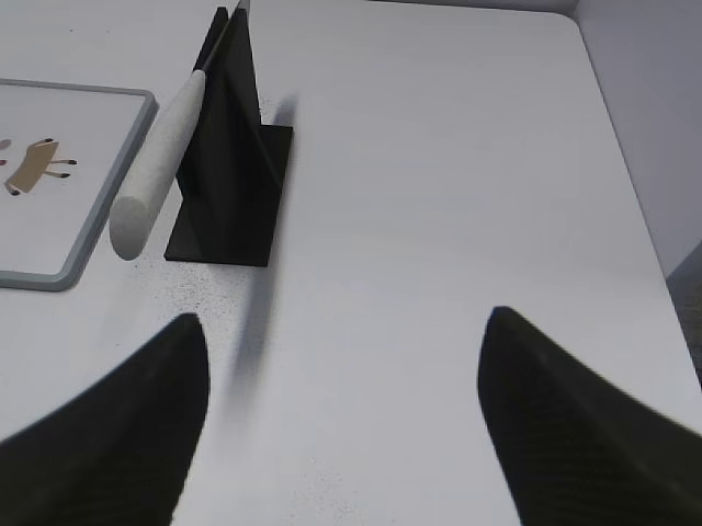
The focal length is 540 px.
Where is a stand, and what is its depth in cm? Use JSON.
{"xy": [236, 164], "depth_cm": 40.0}
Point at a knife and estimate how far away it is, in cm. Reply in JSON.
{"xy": [155, 169], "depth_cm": 26.4}
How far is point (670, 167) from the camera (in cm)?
41.2
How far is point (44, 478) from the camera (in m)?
0.06
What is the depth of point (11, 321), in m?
0.37
